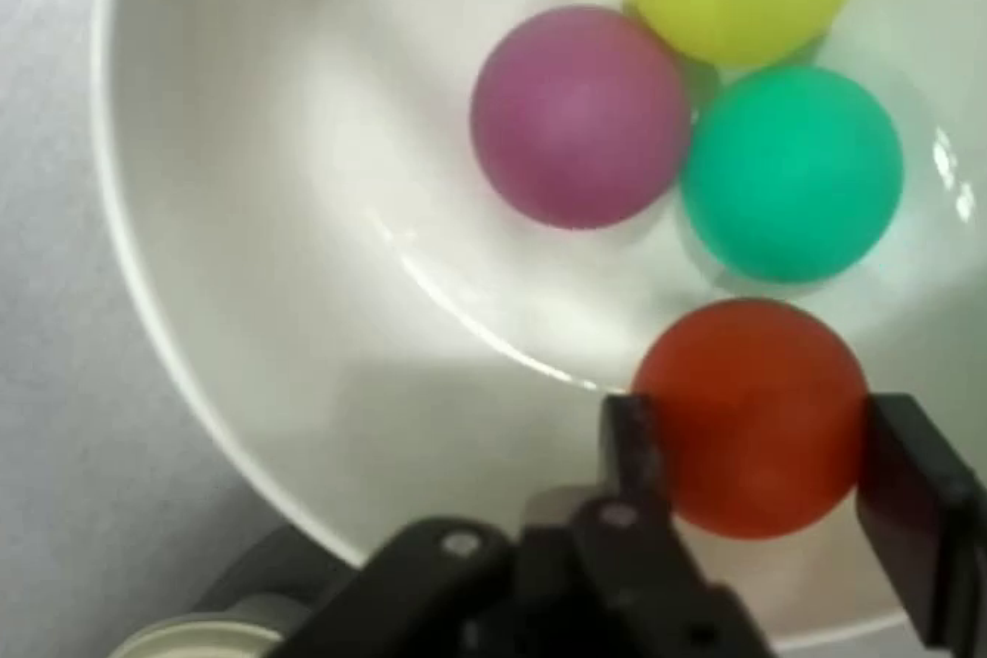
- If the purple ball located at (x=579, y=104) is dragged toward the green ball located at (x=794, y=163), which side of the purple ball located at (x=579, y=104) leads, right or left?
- right
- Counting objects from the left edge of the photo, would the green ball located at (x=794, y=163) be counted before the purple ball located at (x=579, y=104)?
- no
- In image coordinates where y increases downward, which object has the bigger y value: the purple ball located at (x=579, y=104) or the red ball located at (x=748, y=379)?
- the red ball
